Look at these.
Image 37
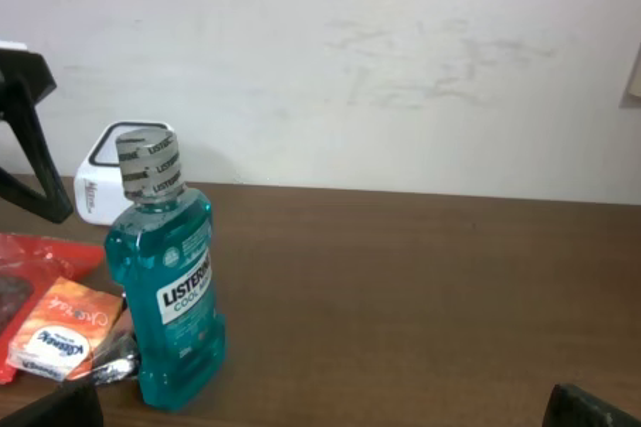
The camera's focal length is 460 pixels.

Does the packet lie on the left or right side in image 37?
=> Left.
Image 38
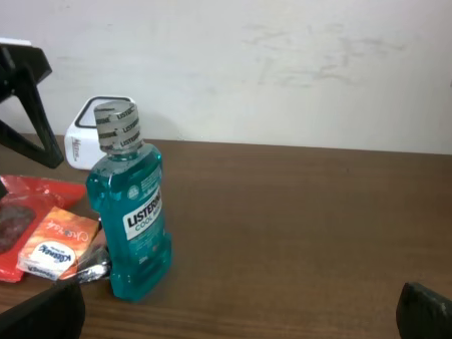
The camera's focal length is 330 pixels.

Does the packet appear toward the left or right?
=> Left.
